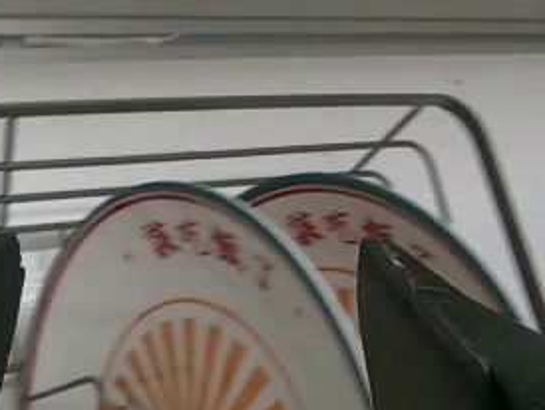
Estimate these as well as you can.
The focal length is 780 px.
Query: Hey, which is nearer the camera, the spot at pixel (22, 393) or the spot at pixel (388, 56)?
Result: the spot at pixel (22, 393)
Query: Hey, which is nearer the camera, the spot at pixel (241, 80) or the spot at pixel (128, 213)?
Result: the spot at pixel (128, 213)
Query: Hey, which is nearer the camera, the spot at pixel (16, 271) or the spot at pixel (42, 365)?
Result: the spot at pixel (16, 271)
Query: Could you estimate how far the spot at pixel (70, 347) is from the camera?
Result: about 30.8 centimeters
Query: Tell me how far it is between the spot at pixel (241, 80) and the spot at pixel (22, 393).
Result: about 22.2 centimeters
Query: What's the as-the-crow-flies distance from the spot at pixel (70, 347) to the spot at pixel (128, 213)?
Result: about 6.9 centimeters
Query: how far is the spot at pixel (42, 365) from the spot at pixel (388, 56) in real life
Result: about 31.6 centimeters
